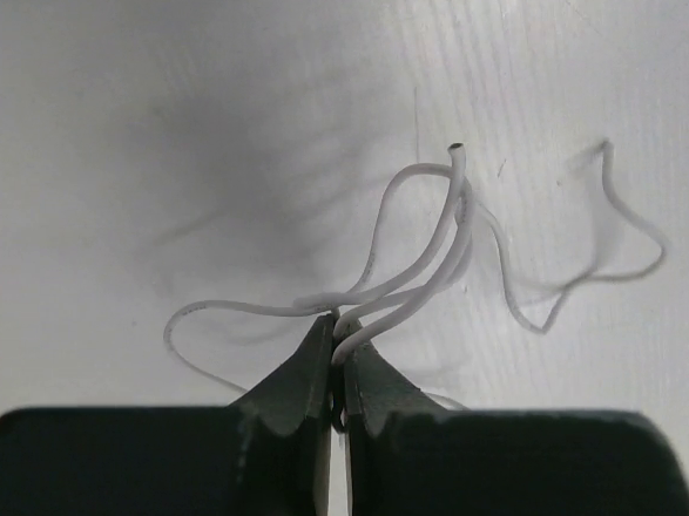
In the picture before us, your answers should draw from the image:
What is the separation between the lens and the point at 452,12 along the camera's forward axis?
126 millimetres

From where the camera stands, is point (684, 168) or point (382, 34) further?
point (684, 168)

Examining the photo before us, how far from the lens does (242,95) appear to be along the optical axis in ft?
0.44

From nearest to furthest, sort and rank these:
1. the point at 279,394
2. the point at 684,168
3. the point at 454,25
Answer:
the point at 279,394
the point at 454,25
the point at 684,168

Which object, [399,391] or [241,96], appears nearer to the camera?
[399,391]

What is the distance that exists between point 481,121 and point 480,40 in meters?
0.02

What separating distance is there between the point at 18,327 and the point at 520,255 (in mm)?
191

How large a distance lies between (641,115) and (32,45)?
0.18 m

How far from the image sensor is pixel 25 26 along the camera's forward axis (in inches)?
4.92

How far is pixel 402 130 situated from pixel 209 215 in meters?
0.07

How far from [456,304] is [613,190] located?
0.07 meters

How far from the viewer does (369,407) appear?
0.08 metres

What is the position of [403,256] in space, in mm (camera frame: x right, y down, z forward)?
(21, -1, 163)

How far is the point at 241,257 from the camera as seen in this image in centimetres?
16.1

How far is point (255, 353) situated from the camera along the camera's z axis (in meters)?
0.18

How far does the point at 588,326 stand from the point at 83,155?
0.19 meters

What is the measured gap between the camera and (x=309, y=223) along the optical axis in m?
0.16

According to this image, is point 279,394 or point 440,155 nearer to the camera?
point 279,394

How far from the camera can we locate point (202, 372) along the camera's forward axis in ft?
0.62

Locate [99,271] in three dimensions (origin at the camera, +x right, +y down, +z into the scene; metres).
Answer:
(-0.088, 0.005, 0.163)

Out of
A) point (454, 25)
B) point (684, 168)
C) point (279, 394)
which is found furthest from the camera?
point (684, 168)

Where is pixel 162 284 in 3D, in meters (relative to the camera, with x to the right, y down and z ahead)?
(-0.066, 0.010, 0.166)

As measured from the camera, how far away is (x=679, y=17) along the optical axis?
12.8cm
